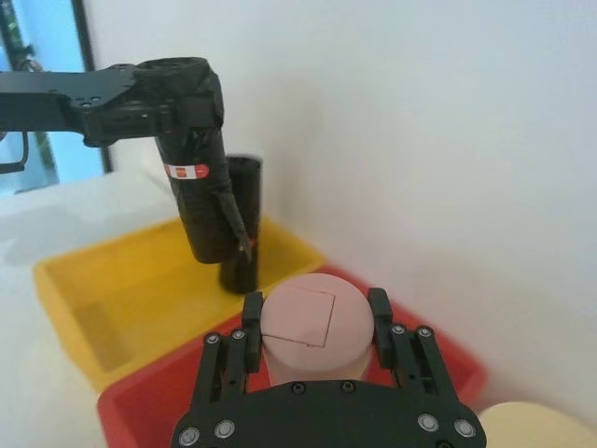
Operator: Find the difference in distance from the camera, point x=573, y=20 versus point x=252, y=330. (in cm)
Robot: 4.6 centimetres.
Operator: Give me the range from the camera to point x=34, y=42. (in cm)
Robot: 107.0 centimetres.
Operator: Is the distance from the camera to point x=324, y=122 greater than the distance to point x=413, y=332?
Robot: Yep.
